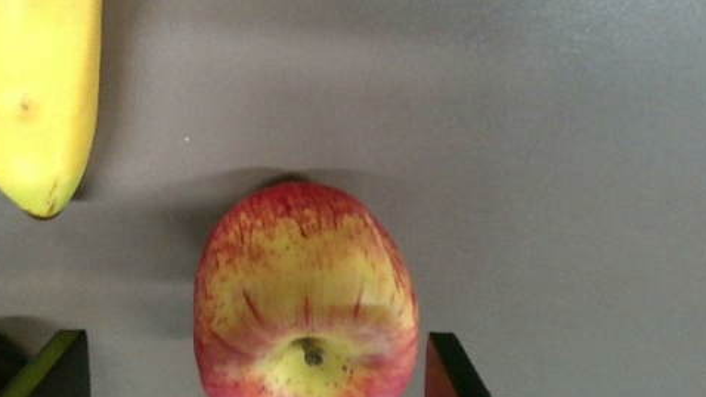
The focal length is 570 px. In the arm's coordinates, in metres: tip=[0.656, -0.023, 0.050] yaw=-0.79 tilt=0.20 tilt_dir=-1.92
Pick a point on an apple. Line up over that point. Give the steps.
Apple: at (306, 334)
Spot straight below the gripper: (256, 362)
Offset right in the image ≈ 0.013 m
Offset up in the image ≈ 0.015 m
Image right, in the arm's axes = (cos(yaw), sin(yaw)) = (cos(-0.79), sin(-0.79)) = (0.704, -0.710)
Image up, in the arm's axes = (-sin(yaw), cos(yaw)) = (0.710, 0.704)
Move = offset right * image right + offset up * image up = 0.013 * (0.704, -0.710) + 0.015 * (0.710, 0.704) = (0.020, 0.001) m
Target = tip + move = (0.656, -0.023) + (0.020, 0.001) = (0.676, -0.022) m
Length of the move = sqrt(0.020^2 + 0.001^2) = 0.02002 m
Lined up already (within 0.02 m)? 0.02002 >= 0.02, so no
